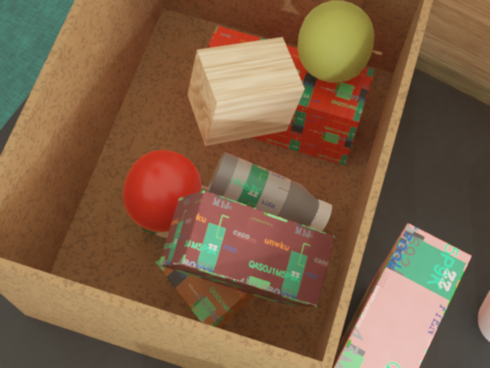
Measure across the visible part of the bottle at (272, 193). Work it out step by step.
Physical span ≈ 12.2 cm
Edges: (214, 170), (329, 216)
Apparent span = √((329 − 214)² + (216 − 170)²) = 124 px
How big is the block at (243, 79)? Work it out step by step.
Physical span ≈ 9.1 cm
Edges: (237, 44), (254, 136)
Apparent span = √((254 − 237)² + (136 − 44)²) = 94 px
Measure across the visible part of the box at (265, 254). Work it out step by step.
Physical span ≈ 14.0 cm
Edges: (171, 224), (325, 273)
Apparent span = √((325 − 171)² + (273 − 224)²) = 162 px
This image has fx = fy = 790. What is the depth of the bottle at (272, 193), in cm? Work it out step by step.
Distance from the camera = focal length × physical span ÷ apparent span = 790 × 12.2 ÷ 124 = 77.7 cm
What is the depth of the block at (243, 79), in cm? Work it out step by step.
Distance from the camera = focal length × physical span ÷ apparent span = 790 × 9.1 ÷ 94 = 76.5 cm
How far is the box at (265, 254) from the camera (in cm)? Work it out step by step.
Distance from the camera = focal length × physical span ÷ apparent span = 790 × 14.0 ÷ 162 = 68.3 cm
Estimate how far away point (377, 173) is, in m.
0.633
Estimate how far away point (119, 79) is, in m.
0.861
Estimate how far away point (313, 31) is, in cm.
74.7
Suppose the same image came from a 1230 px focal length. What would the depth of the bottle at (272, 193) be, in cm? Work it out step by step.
Distance from the camera = focal length × physical span ÷ apparent span = 1230 × 12.2 ÷ 124 = 121.0 cm
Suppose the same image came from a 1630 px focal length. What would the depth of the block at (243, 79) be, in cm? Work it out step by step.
Distance from the camera = focal length × physical span ÷ apparent span = 1630 × 9.1 ÷ 94 = 157.8 cm
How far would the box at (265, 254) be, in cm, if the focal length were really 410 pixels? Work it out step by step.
Distance from the camera = focal length × physical span ÷ apparent span = 410 × 14.0 ÷ 162 = 35.4 cm
